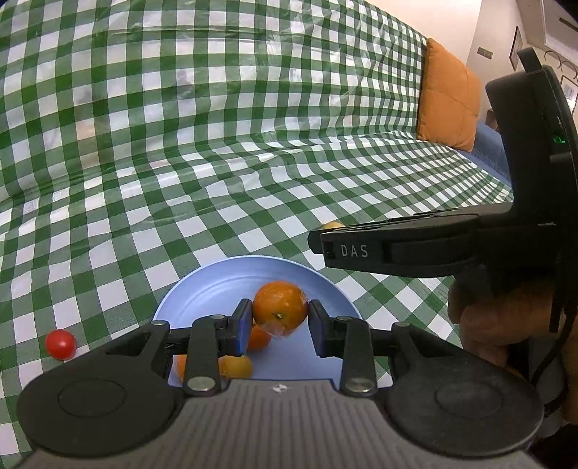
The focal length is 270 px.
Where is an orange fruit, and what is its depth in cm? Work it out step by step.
Pixel: (280, 303)
Opposite edges: (279, 280), (279, 336)
Size in pixels = 336 - 280 = 56 px
Physical size: about 3.1 cm
Distance from the camera = focal length * physical size / size in pixels = 270 * 3.1 / 56 = 14.9 cm
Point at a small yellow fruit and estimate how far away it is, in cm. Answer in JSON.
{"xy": [231, 367], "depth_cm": 19.6}
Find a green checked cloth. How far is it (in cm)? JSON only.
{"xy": [171, 137], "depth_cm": 43.7}
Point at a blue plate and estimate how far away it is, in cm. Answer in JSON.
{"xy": [213, 289], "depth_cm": 26.8}
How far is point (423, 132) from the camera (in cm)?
87.7
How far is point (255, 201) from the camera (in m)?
0.398
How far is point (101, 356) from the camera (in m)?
0.061
